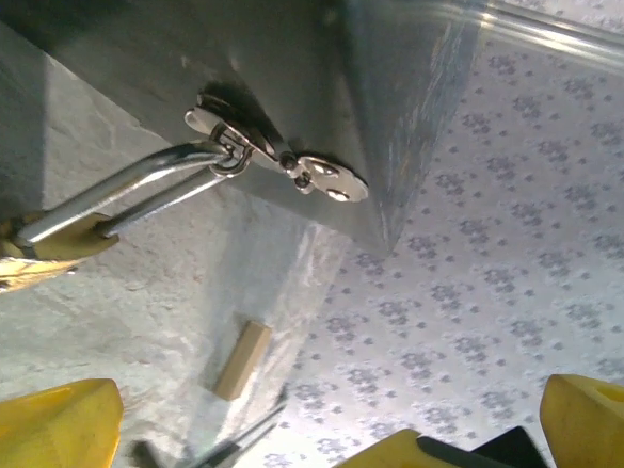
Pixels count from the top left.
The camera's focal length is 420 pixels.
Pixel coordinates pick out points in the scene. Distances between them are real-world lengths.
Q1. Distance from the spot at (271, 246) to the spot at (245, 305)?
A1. 0.046 metres

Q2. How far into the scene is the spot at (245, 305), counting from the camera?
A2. 0.302 metres

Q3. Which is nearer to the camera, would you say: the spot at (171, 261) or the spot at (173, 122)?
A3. the spot at (173, 122)

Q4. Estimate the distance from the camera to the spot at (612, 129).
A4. 0.660 metres

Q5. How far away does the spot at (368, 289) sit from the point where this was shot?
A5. 0.672 metres

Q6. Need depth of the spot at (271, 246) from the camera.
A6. 0.300 metres

